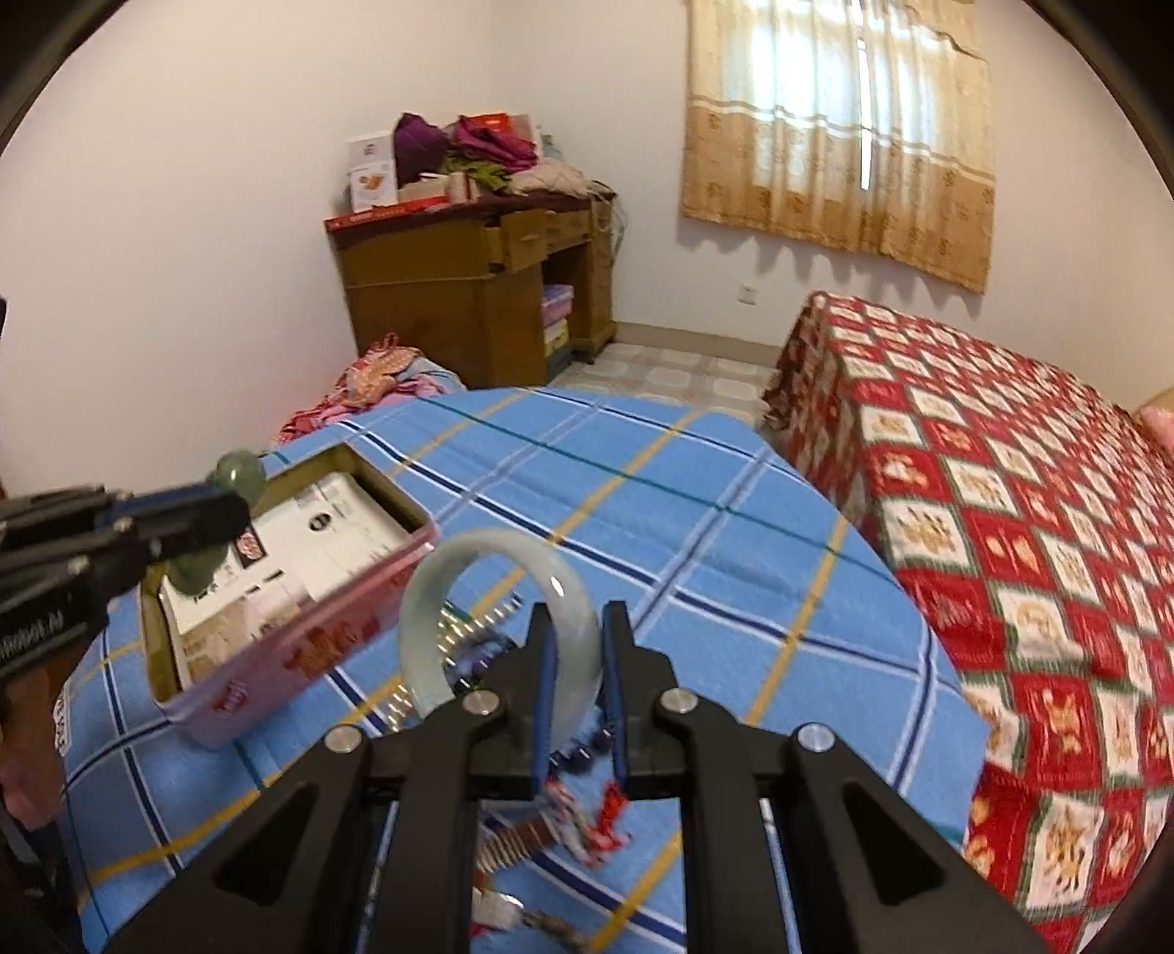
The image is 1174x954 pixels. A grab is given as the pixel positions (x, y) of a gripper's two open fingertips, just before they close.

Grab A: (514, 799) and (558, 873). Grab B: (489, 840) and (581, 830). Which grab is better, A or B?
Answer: A

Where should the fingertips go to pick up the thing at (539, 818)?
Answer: [[511, 801], [542, 877]]

